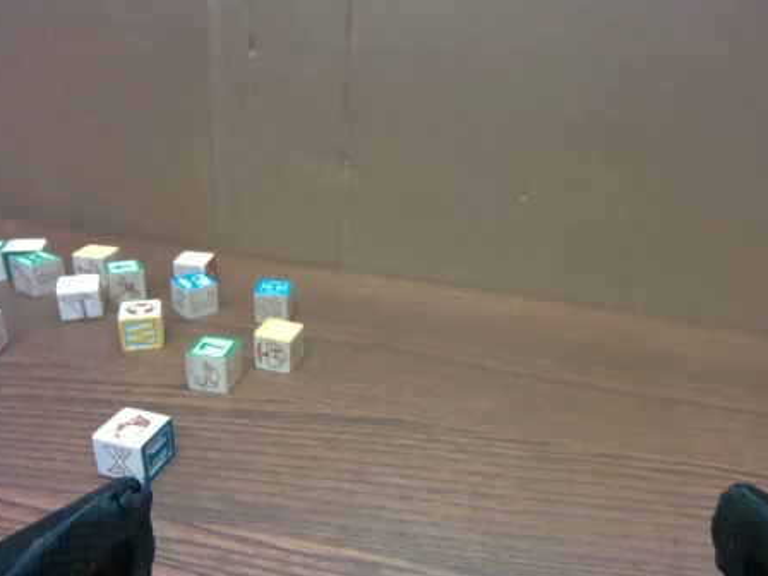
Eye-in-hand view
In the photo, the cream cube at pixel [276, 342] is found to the left of the gripper.
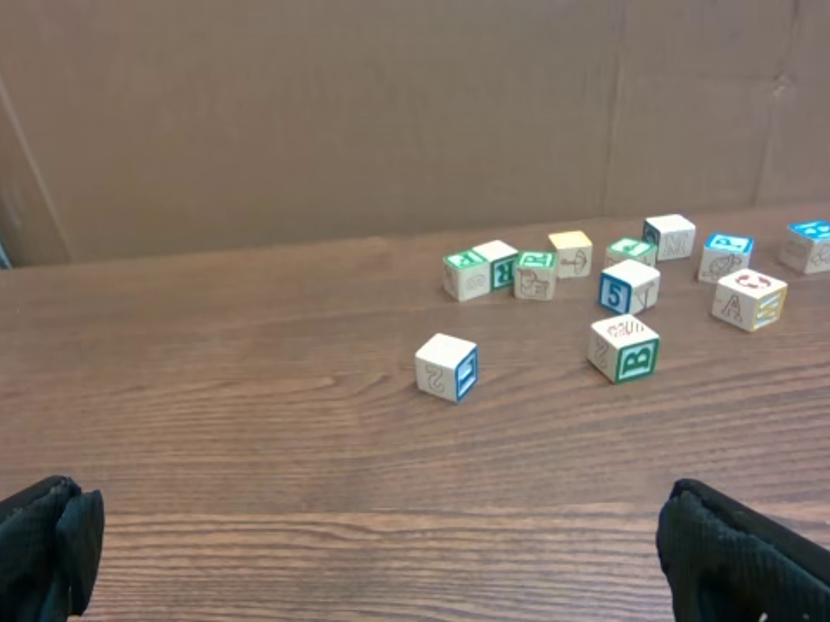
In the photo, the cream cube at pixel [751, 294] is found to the right of the gripper.
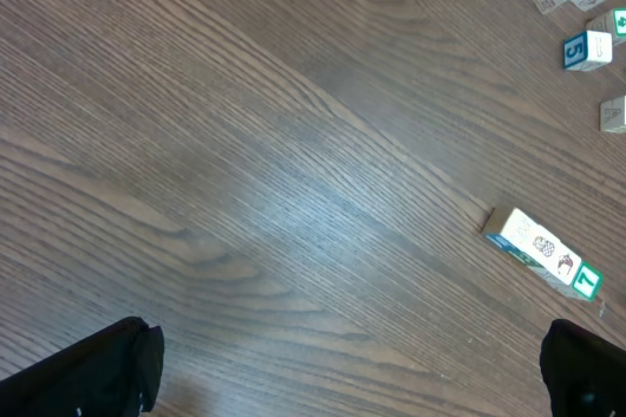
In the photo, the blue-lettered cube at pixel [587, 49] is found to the right of the gripper.
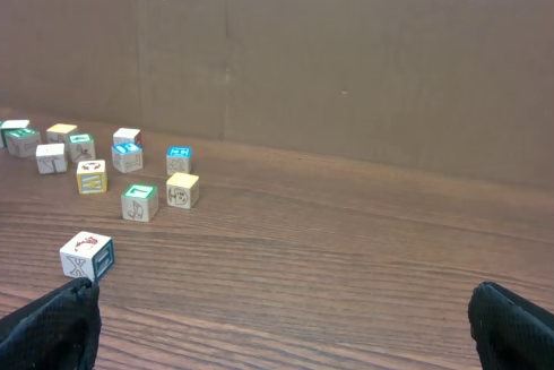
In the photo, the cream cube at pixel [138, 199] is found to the left of the gripper.
